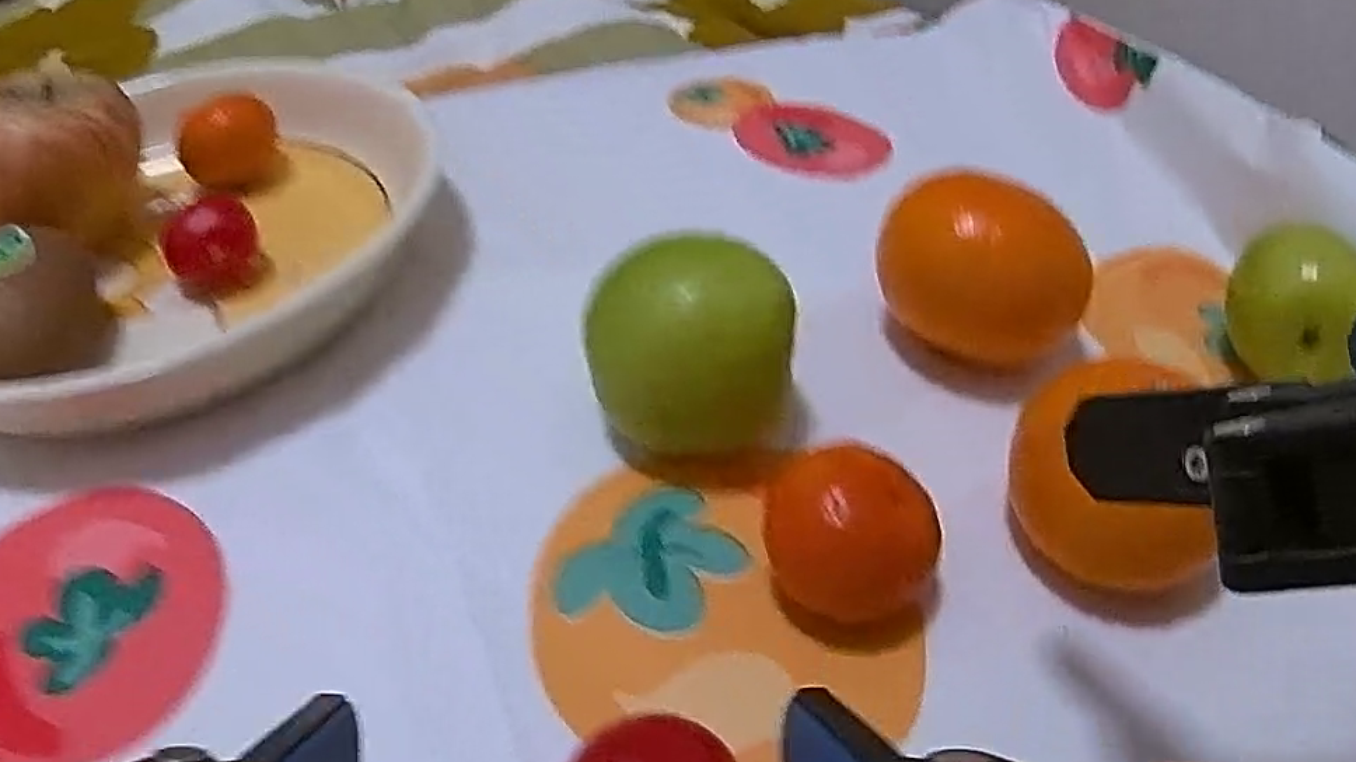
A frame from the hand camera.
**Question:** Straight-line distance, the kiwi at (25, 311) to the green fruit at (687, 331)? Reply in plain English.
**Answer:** The actual distance between the kiwi at (25, 311) and the green fruit at (687, 331) is close to 175 mm.

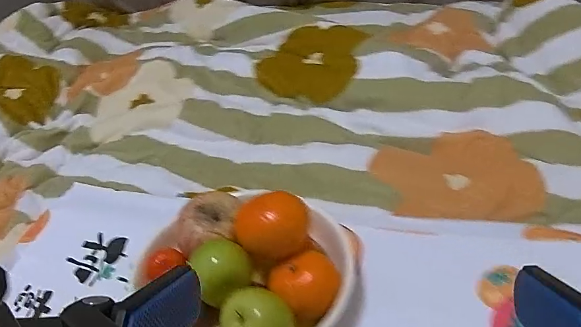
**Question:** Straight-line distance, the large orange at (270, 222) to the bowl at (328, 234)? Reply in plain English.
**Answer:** The actual distance between the large orange at (270, 222) and the bowl at (328, 234) is close to 74 mm.

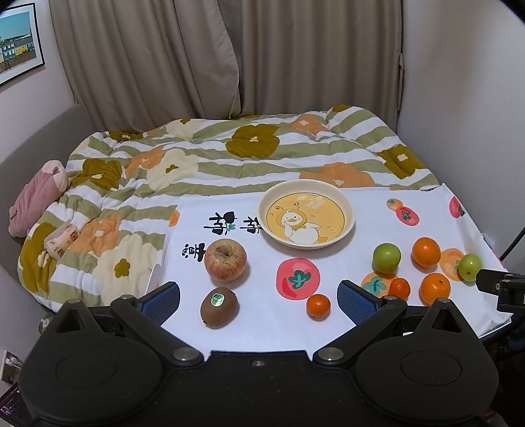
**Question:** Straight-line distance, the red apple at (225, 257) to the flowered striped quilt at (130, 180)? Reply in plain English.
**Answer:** The actual distance between the red apple at (225, 257) and the flowered striped quilt at (130, 180) is close to 860 mm.

